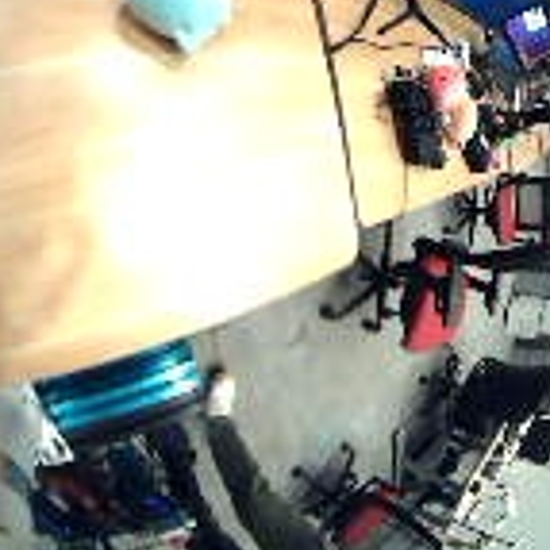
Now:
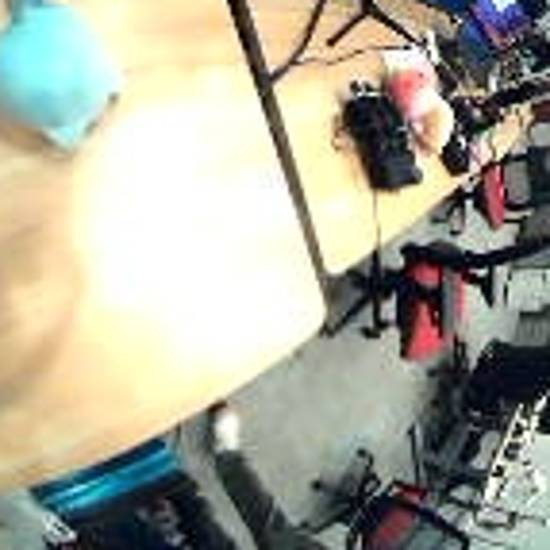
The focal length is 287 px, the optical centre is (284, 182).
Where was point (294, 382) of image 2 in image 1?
[292, 361]
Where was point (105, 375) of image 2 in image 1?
[169, 258]
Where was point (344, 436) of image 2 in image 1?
[331, 426]
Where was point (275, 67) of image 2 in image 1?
[335, 40]
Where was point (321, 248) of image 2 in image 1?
[358, 199]
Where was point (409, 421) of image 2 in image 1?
[395, 422]
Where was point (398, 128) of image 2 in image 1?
[430, 113]
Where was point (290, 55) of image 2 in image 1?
[347, 34]
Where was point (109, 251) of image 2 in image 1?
[198, 147]
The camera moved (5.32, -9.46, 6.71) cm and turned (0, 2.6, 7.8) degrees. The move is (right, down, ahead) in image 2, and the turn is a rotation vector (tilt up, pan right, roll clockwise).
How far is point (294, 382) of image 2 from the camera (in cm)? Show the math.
Match in image 1: (292, 361)
Lens distortion: too large to triangulate
Depth by eye ≈ 119.3 cm
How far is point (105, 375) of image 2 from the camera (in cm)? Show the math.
Match in image 1: (169, 258)
Lens distortion: too large to triangulate
Depth by eye ≈ 22.7 cm
